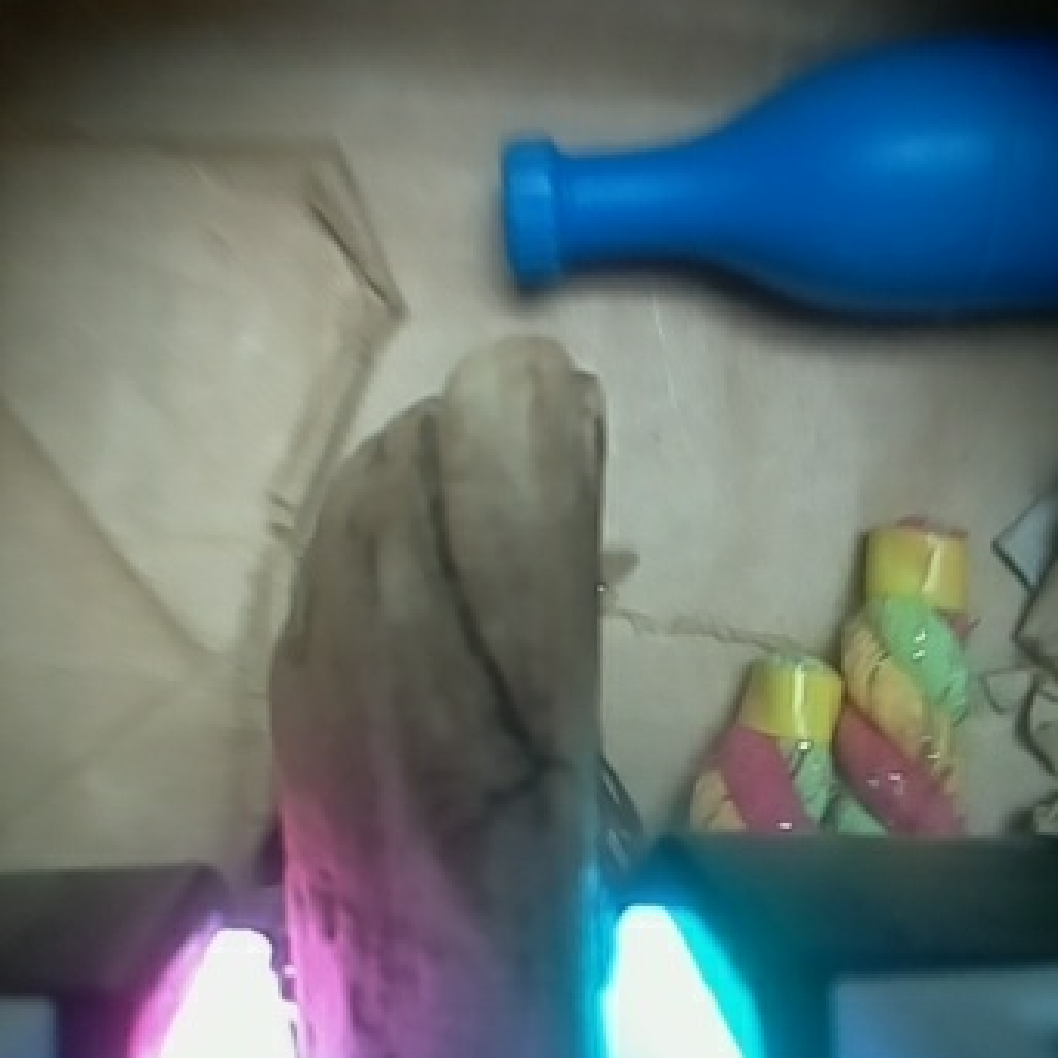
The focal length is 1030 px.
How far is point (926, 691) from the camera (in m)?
0.134
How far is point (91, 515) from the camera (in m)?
0.145
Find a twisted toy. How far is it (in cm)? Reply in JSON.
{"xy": [852, 688], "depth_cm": 13.8}
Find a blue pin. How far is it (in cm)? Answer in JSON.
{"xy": [941, 174], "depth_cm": 11.9}
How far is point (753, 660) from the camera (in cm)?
14.2
